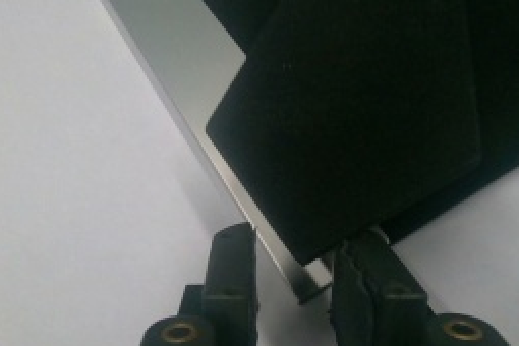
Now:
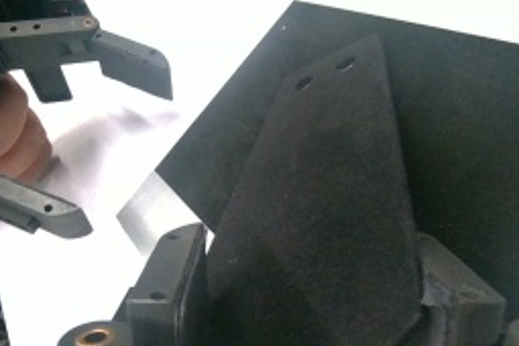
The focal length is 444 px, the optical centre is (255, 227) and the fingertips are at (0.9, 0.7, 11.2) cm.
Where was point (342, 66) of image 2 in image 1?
out of view
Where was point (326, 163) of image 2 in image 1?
[393, 8]
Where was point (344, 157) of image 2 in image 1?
[414, 9]
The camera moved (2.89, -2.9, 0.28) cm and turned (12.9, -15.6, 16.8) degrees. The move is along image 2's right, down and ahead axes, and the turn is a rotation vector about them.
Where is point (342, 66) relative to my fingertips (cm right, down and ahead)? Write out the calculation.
Same point in image 1: out of view, so can't triangulate
Depth by eye ≈ 15.4 cm
Right of the camera = (x - centre x) · depth / focal length = (342 - 255) · 15.4 / 444 = 3.0 cm
Down from the camera = (y - centre y) · depth / focal length = (66 - 227) · 15.4 / 444 = -5.6 cm
From the fingertips = (right, down, depth) - fingertips = (3.0, -5.6, 15.4) - (0.9, 0.7, 11.2) = (2.1, -6.3, 4.2) cm
If I closed now, would that point be between the fingertips? no
